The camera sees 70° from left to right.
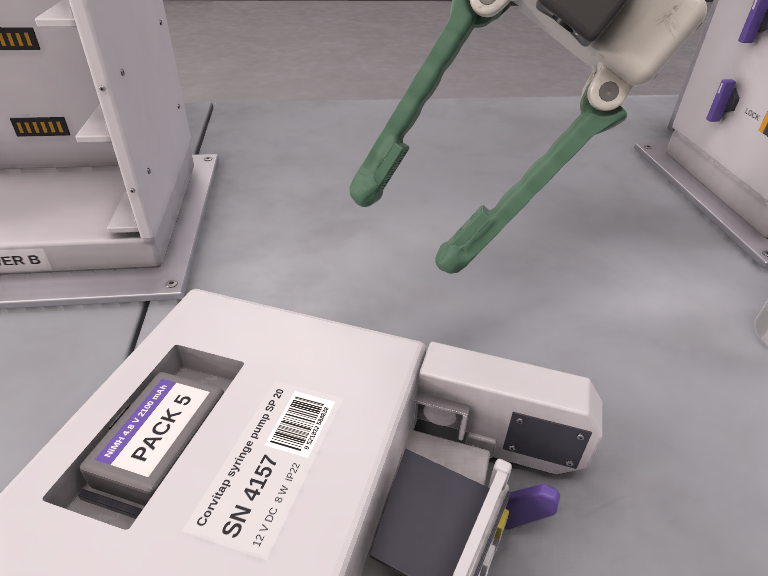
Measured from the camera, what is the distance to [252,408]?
0.946 feet

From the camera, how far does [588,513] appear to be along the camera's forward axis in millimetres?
319

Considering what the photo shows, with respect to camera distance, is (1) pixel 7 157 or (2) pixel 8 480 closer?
(2) pixel 8 480

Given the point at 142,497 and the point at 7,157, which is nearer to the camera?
the point at 142,497

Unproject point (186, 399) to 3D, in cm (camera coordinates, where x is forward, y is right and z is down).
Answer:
(29.3, -10.5, 5.9)

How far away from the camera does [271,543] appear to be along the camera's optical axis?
0.765 ft

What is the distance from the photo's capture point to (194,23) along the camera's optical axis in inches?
154.25

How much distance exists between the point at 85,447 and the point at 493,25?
14.566 ft

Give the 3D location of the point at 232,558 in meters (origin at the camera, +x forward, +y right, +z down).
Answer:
(0.228, -0.063, 0.112)

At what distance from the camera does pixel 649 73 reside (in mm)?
257

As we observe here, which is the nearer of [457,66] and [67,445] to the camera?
[67,445]

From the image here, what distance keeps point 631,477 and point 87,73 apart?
543mm

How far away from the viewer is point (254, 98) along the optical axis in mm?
2821

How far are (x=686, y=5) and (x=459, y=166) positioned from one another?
1.365 ft

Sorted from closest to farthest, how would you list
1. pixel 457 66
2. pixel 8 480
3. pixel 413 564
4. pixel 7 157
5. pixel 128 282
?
1. pixel 413 564
2. pixel 8 480
3. pixel 128 282
4. pixel 7 157
5. pixel 457 66

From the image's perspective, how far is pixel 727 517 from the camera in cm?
31.9

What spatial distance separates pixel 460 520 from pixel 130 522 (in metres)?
0.156

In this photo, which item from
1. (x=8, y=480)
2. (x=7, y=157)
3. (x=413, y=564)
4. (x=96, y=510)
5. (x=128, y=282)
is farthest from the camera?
(x=7, y=157)

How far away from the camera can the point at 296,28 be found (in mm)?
3886

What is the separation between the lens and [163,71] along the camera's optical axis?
505 mm

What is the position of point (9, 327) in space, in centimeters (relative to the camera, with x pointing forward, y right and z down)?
(42.6, -29.0, 3.1)

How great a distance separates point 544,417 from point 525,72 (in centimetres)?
333.9

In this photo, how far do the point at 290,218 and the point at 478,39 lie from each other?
3700mm
